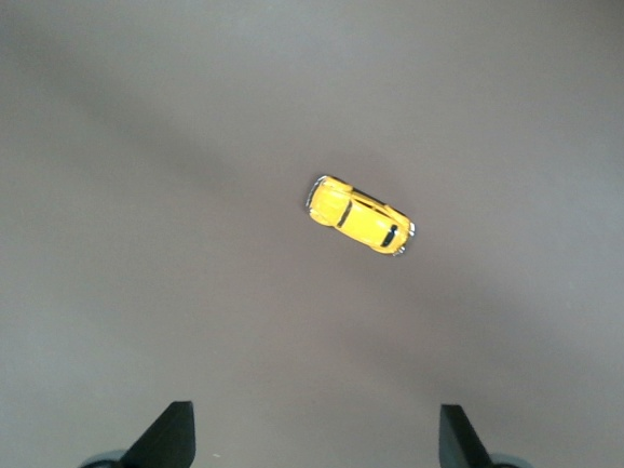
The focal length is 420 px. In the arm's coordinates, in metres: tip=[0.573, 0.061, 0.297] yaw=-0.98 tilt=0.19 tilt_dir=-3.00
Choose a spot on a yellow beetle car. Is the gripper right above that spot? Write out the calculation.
Yellow beetle car: pixel (337, 205)
Spot straight below the gripper: (357, 238)
Offset right in the image ≈ -0.018 m
Offset up in the image ≈ 0.040 m
Image right, in the arm's axes = (cos(yaw), sin(yaw)) = (cos(-0.98), sin(-0.98)) = (0.557, -0.830)
Image up, in the arm's axes = (-sin(yaw), cos(yaw)) = (0.830, 0.557)
Move = offset right * image right + offset up * image up = -0.018 * (0.557, -0.830) + 0.040 * (0.830, 0.557) = (0.023, 0.037) m
New position = tip + move = (0.573, 0.061) + (0.023, 0.037) = (0.596, 0.098) m
Distance to move = sqrt(0.023^2 + 0.037^2) = 0.044 m
Lined up (within 0.02 m)? 0.044 >= 0.02, so no
